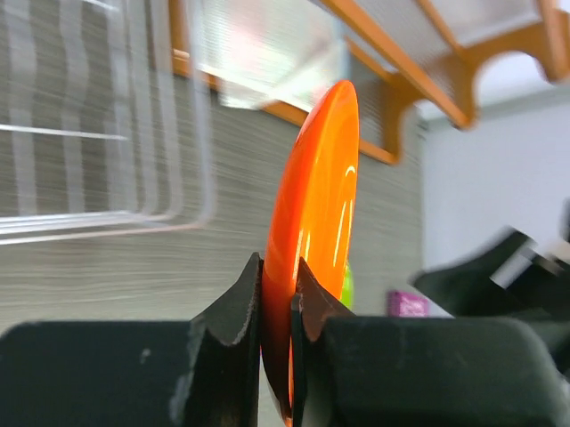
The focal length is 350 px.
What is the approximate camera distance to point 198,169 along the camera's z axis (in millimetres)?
370

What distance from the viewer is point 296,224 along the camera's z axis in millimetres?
103

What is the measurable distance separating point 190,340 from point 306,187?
7.9 cm

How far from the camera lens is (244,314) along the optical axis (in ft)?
0.263

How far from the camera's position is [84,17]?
0.963 feet

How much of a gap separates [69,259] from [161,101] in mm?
169

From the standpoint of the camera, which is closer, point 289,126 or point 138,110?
point 138,110

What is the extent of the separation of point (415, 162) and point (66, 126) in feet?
2.404

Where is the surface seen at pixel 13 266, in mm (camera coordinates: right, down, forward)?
(-194, 36, 247)

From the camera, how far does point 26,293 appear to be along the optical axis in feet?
0.823

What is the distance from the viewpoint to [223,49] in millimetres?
361

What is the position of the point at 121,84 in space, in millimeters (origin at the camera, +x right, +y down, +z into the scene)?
(-149, -119, 314)

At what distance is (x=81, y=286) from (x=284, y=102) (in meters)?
0.301

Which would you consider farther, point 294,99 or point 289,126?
point 289,126

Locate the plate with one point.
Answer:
[321,179]

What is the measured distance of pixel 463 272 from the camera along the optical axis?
12.11 inches

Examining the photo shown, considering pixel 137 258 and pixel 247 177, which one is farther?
pixel 247 177

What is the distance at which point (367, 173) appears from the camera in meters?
0.645
